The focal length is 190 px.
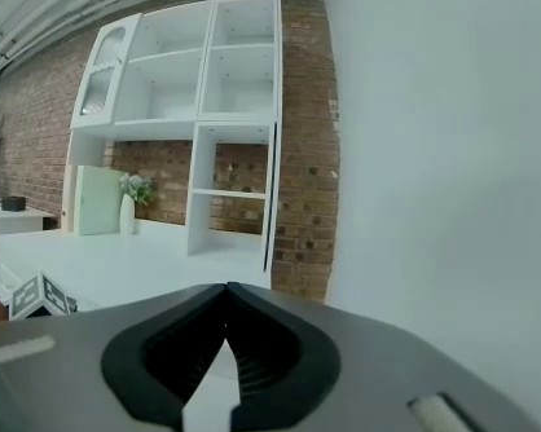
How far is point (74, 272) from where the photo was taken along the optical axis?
0.364 metres

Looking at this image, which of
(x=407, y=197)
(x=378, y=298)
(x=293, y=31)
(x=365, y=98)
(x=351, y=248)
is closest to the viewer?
(x=407, y=197)

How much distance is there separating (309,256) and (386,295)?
0.478 m

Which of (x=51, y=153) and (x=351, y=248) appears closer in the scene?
(x=351, y=248)

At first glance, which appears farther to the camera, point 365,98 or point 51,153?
point 51,153

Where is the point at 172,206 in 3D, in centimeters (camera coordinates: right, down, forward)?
(-51.0, -4.4, 94.2)

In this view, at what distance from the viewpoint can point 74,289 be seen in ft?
0.992

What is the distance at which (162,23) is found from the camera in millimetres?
624

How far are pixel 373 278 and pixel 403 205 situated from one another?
0.816 feet

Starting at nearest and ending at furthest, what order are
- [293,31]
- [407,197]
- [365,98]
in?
1. [407,197]
2. [365,98]
3. [293,31]

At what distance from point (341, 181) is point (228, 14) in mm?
988

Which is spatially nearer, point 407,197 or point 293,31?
point 407,197

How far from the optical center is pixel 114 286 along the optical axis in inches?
14.64

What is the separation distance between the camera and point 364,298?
2.072ft

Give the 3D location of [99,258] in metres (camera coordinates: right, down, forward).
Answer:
(-0.547, 0.157, 0.487)

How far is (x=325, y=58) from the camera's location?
35.16 inches

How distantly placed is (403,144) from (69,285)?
0.909 m

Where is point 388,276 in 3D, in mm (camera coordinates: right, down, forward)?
(328, 168, 517)

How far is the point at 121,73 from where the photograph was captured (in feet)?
1.847

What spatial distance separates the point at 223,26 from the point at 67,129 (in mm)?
1341

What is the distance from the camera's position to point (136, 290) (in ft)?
1.260

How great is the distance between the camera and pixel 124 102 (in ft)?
2.091

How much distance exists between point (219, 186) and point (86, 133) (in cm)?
78.1
